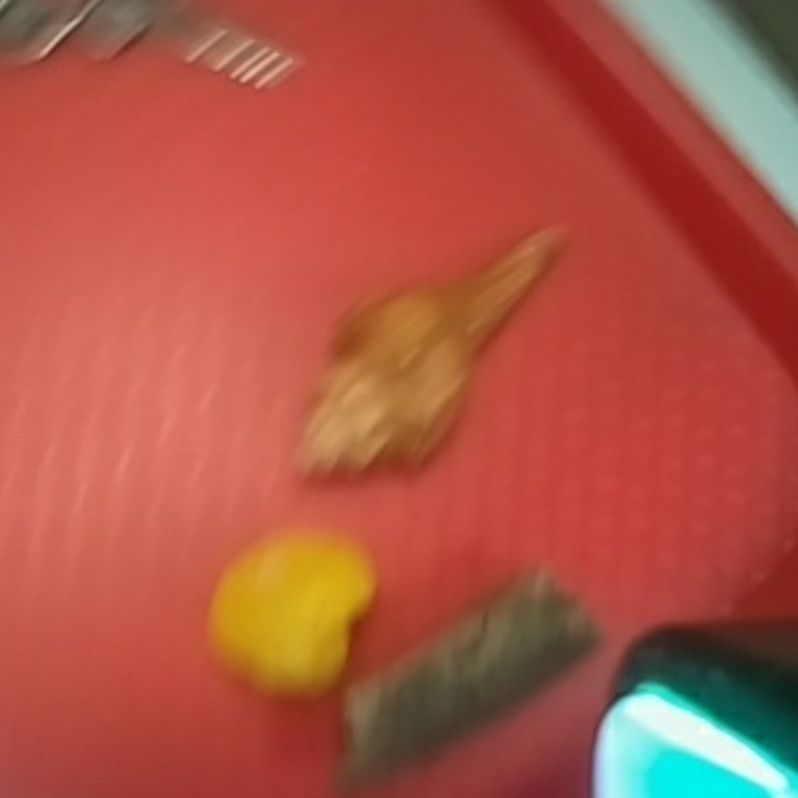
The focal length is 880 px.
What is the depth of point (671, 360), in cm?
21.2
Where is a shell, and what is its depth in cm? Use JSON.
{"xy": [416, 360], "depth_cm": 18.0}
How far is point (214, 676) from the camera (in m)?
0.192
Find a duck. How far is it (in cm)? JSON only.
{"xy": [291, 610], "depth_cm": 17.3}
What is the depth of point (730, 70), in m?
0.231
